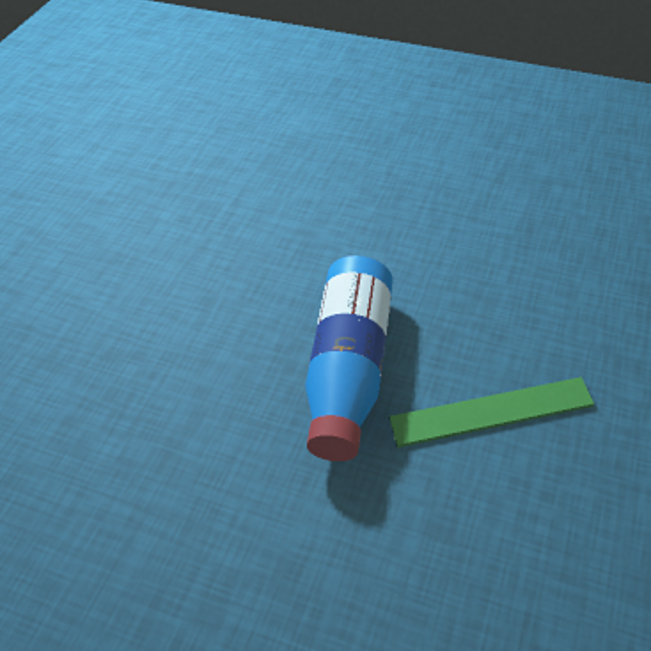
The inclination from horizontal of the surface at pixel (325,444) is 89°.
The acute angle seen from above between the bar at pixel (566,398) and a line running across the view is 10°.
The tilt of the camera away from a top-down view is 38°.
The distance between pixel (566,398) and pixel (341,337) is 14.7 cm.
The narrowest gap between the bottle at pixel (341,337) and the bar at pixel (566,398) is 1.3 cm.
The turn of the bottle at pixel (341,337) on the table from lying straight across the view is 81°.
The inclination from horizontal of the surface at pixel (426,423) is 0°.
